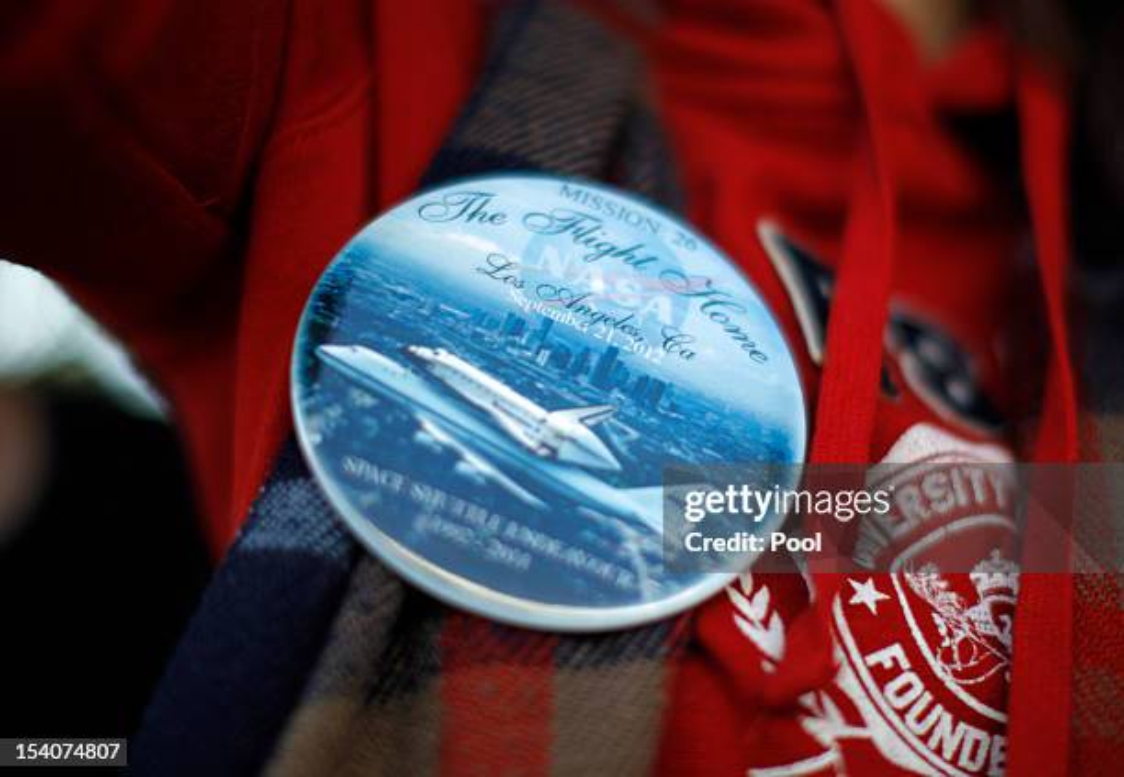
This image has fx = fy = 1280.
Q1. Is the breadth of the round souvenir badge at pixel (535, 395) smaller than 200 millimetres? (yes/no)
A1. yes

